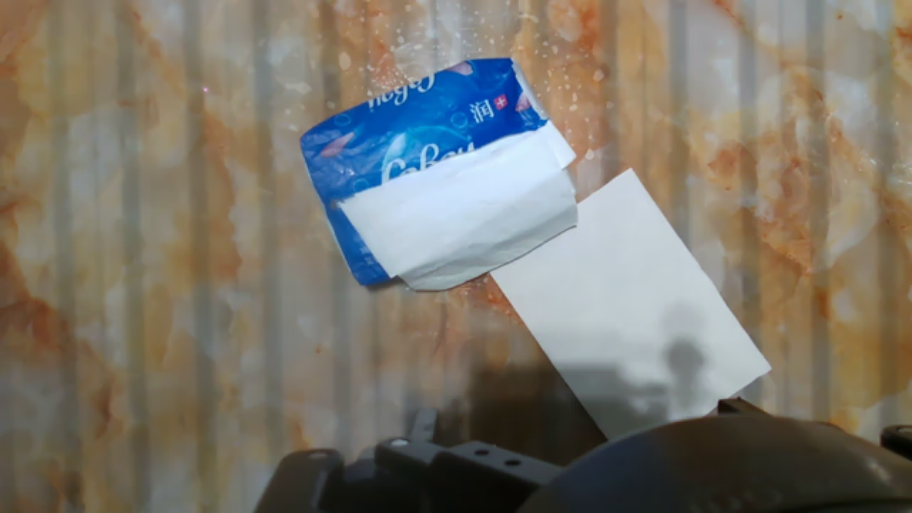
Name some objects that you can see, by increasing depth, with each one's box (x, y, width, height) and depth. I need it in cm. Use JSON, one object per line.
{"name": "white paper sheet", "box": [341, 123, 235, 168], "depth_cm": 38.1}
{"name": "blue tissue pack", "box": [301, 58, 246, 227], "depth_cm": 39.3}
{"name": "white paper sheet", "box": [492, 171, 278, 266], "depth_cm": 42.7}

